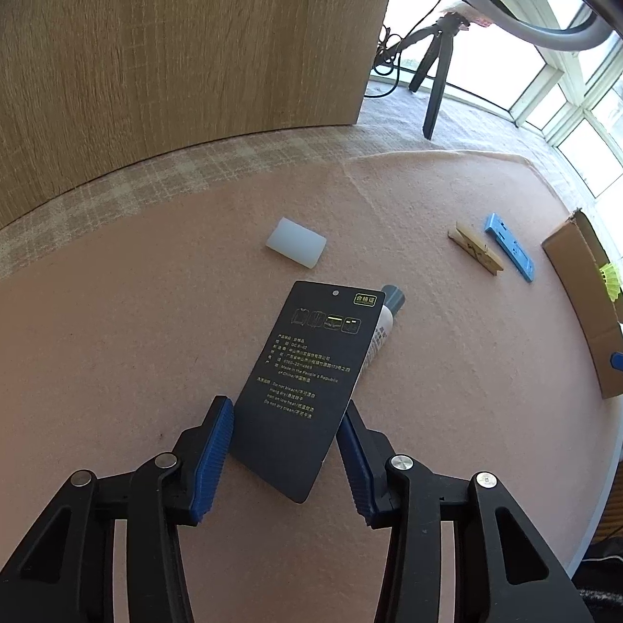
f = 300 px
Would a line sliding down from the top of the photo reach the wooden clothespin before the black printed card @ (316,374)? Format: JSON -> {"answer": "yes"}
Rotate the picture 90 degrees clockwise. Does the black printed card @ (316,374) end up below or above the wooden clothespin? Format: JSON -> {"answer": "above"}
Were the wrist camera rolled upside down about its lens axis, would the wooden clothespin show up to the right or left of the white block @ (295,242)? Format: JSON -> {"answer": "left"}
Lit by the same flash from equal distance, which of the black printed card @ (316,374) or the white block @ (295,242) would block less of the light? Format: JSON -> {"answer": "the white block"}
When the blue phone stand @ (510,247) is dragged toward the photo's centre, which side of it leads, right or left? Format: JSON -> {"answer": "left"}
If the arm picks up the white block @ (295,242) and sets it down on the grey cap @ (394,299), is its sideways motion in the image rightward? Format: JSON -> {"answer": "yes"}
